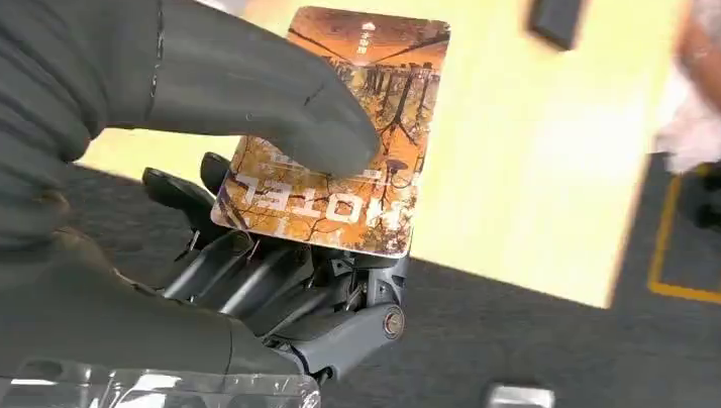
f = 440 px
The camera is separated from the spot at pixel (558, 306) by 5.1 feet.
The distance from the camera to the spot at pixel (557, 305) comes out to 5.1 feet.
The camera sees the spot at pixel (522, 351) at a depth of 4.9 feet.
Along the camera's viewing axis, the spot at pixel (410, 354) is 4.2 feet out.
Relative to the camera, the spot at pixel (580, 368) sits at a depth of 5.3 feet.
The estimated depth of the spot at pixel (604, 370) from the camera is 5.5 feet.
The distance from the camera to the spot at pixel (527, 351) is 4.9 feet.
